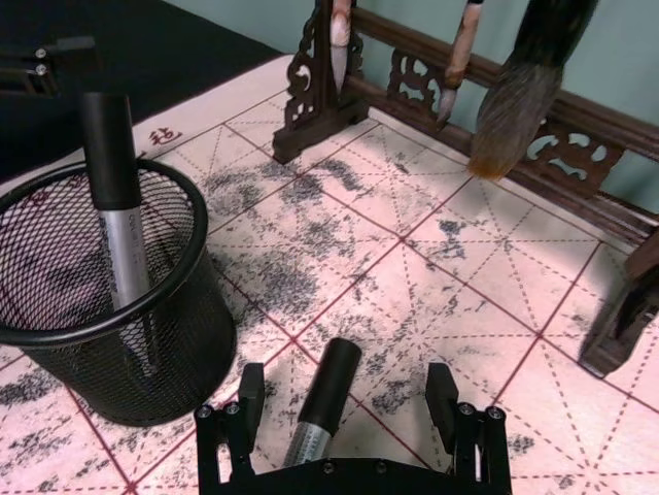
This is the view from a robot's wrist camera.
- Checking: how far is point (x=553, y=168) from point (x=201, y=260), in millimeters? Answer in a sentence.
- Point (x=553, y=168) and point (x=201, y=260) are 188 millimetres apart.
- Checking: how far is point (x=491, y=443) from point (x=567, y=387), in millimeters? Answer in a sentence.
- From point (x=491, y=443) to point (x=567, y=387) it is 114 millimetres.
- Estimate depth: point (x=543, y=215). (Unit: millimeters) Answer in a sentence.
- The camera sees point (x=543, y=215) at a depth of 288 millimetres.
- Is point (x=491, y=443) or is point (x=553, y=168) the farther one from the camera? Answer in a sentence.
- Of the pair point (x=491, y=443) and point (x=553, y=168), the one farther out is point (x=553, y=168).
